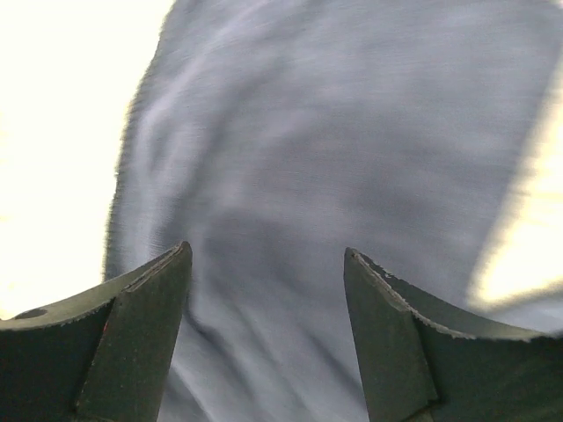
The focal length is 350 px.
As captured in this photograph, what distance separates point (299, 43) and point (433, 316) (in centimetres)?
13.5

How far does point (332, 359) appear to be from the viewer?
0.204 metres

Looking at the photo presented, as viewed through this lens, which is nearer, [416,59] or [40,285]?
[416,59]

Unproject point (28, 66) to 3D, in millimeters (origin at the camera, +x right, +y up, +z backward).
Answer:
(-122, 71, -165)

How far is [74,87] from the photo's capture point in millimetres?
167

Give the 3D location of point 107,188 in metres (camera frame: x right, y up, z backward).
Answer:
(-0.090, 0.013, -0.179)

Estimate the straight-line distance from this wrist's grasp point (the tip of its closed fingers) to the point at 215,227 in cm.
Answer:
4.6

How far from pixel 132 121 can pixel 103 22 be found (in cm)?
4.6

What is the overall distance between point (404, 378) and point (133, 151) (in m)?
0.157

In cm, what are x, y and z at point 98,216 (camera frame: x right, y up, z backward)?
(-9.8, -0.2, -18.3)

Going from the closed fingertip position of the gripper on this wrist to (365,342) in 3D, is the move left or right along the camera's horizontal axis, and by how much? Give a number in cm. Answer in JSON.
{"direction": "right", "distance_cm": 3.4}

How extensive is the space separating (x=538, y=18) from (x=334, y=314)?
176 millimetres

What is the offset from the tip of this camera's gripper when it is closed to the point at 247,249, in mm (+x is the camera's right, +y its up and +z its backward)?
(-12, -2, -38)

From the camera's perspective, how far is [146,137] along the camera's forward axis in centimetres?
17.3

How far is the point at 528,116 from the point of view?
16.8 centimetres

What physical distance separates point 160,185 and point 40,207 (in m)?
0.067

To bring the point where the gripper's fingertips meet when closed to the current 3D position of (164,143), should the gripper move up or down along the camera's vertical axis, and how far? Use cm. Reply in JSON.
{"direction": "up", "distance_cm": 5.3}

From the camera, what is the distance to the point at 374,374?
10.2 cm

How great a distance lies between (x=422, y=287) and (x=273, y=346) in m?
0.092

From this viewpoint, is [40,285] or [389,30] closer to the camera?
[389,30]

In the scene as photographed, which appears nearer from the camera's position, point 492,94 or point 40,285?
point 492,94

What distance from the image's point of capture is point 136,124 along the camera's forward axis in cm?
17.1

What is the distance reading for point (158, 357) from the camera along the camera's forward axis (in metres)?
0.112

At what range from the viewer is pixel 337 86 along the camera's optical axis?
16.6cm

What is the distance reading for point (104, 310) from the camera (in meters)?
0.079
